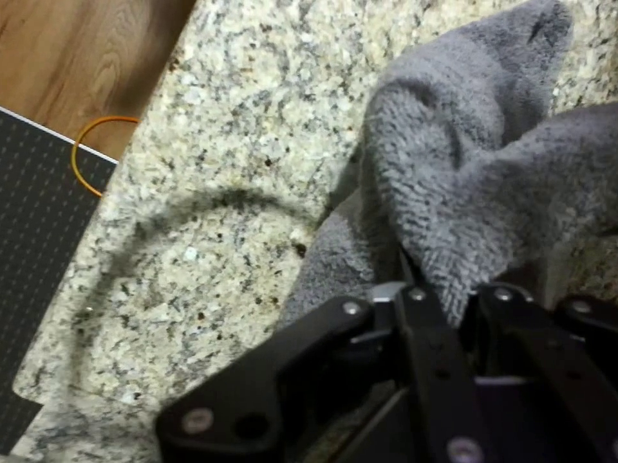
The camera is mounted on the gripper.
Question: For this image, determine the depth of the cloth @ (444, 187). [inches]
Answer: The cloth @ (444, 187) sits about 5.6in away.

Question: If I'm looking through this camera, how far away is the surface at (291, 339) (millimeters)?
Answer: I'd say 108mm.

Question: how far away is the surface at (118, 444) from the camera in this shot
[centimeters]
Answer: It's about 31.7cm away.

